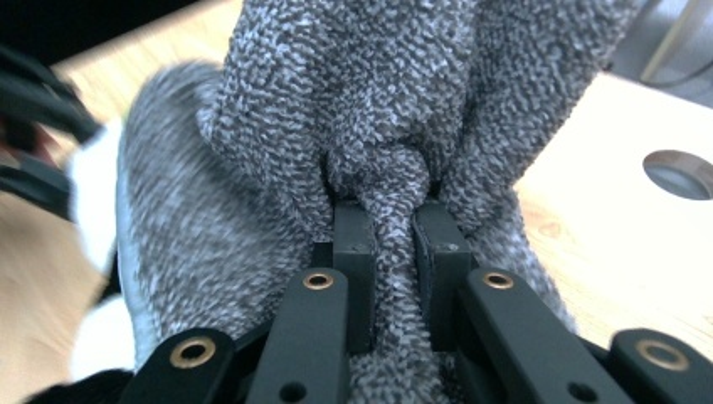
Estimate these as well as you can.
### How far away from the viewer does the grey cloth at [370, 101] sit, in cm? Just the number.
8.5

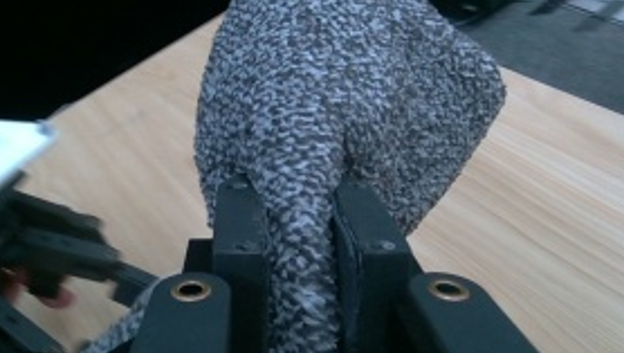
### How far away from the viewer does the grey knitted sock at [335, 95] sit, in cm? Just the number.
10.8

